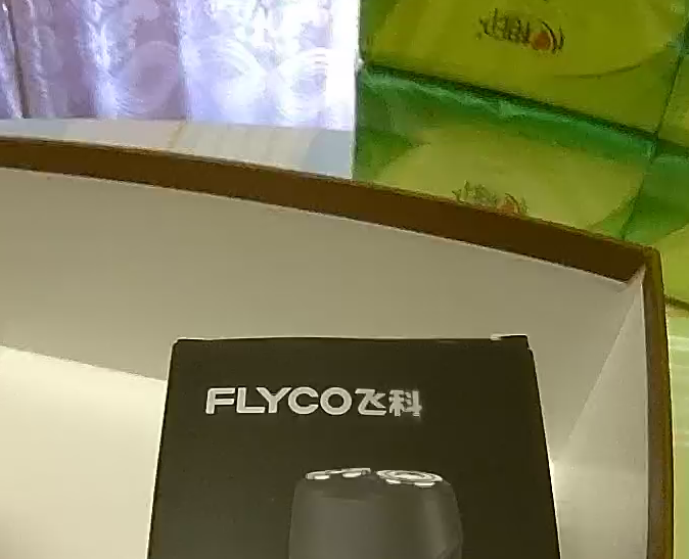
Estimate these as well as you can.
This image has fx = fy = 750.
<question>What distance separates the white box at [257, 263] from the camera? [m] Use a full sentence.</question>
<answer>Along the camera's viewing axis, the white box at [257, 263] is 0.243 m out.</answer>
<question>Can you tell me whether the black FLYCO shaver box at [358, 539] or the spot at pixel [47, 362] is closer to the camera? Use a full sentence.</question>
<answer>Between the spot at pixel [47, 362] and the black FLYCO shaver box at [358, 539], the nearer to the camera turns out to be the black FLYCO shaver box at [358, 539].</answer>
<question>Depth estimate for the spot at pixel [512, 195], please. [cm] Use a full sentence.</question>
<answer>The range from the camera to the spot at pixel [512, 195] is 33.6 cm.</answer>
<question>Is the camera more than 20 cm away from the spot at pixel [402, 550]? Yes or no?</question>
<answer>No</answer>
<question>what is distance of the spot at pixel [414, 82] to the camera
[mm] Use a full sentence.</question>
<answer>The spot at pixel [414, 82] has a depth from the camera of 318 mm.</answer>
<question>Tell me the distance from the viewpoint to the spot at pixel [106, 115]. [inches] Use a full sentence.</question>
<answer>The range from the camera to the spot at pixel [106, 115] is 53.6 in.</answer>
